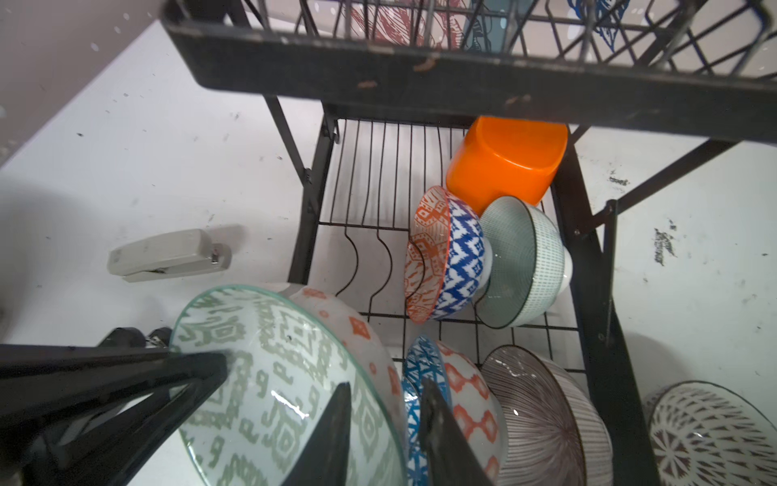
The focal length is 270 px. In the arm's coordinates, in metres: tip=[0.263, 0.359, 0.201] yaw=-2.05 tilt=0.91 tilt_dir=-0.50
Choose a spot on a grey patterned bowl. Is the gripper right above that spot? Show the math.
Grey patterned bowl: at (689, 412)
Spot straight below the gripper: (384, 394)
Gap right in the picture ≈ 0.279 m
Gap up in the picture ≈ -0.025 m
Picture right, in the arm's axes = (cos(yaw), sin(yaw)) = (cos(-2.05), sin(-2.05)) = (-0.461, -0.887)
Picture up, in the arm's axes = (-sin(yaw), cos(yaw)) = (0.887, -0.461)
Move = gap right × picture right + gap up × picture up = 0.279 × (-0.461, -0.887) + (-0.025) × (0.887, -0.461) = (-0.151, -0.236) m
New position = tip + move = (0.263, 0.359) + (-0.151, -0.236) = (0.112, 0.123) m
Length of the move = √((-0.151)² + (-0.236)²) = 0.280 m
Lined up (within 0.02 m)? 0.280 ≥ 0.02, so no
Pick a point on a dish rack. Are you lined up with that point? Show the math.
Dish rack: at (403, 79)
Spot straight below the gripper: (384, 394)
Gap right in the picture ≈ 0.004 m
Gap up in the picture ≈ 0.079 m
Picture right, in the arm's axes = (cos(yaw), sin(yaw)) = (cos(-2.05), sin(-2.05)) = (-0.461, -0.887)
Picture up, in the arm's axes = (-sin(yaw), cos(yaw)) = (0.887, -0.461)
Move = gap right × picture right + gap up × picture up = 0.004 × (-0.461, -0.887) + 0.079 × (0.887, -0.461) = (0.068, -0.040) m
New position = tip + move = (0.263, 0.359) + (0.068, -0.040) = (0.331, 0.319) m
Length of the move = √(0.068² + (-0.040)²) = 0.079 m
Lined up (within 0.02 m)? 0.079 ≥ 0.02, so no
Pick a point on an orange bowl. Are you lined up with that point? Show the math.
Orange bowl: at (508, 156)
Spot straight below the gripper: (384, 394)
Gap right in the picture ≈ 0.116 m
Gap up in the picture ≈ 0.175 m
Picture right, in the arm's axes = (cos(yaw), sin(yaw)) = (cos(-2.05), sin(-2.05)) = (-0.461, -0.887)
Picture up, in the arm's axes = (-sin(yaw), cos(yaw)) = (0.887, -0.461)
Move = gap right × picture right + gap up × picture up = 0.116 × (-0.461, -0.887) + 0.175 × (0.887, -0.461) = (0.102, -0.184) m
New position = tip + move = (0.263, 0.359) + (0.102, -0.184) = (0.365, 0.175) m
Length of the move = √(0.102² + (-0.184)²) = 0.210 m
Lined up (within 0.02 m)? 0.210 ≥ 0.02, so no
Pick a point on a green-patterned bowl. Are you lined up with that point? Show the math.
Green-patterned bowl: at (247, 434)
Spot straight below the gripper: (384, 394)
Gap right in the picture ≈ -0.064 m
Gap up in the picture ≈ -0.018 m
Picture right, in the arm's axes = (cos(yaw), sin(yaw)) = (cos(-2.05), sin(-2.05)) = (-0.461, -0.887)
Picture up, in the arm's axes = (-sin(yaw), cos(yaw)) = (0.887, -0.461)
Move = gap right × picture right + gap up × picture up = -0.064 × (-0.461, -0.887) + (-0.018) × (0.887, -0.461) = (0.014, 0.065) m
New position = tip + move = (0.263, 0.359) + (0.014, 0.065) = (0.277, 0.424) m
Length of the move = √(0.014² + 0.065²) = 0.066 m
Lined up (within 0.02 m)? 0.066 ≥ 0.02, so no
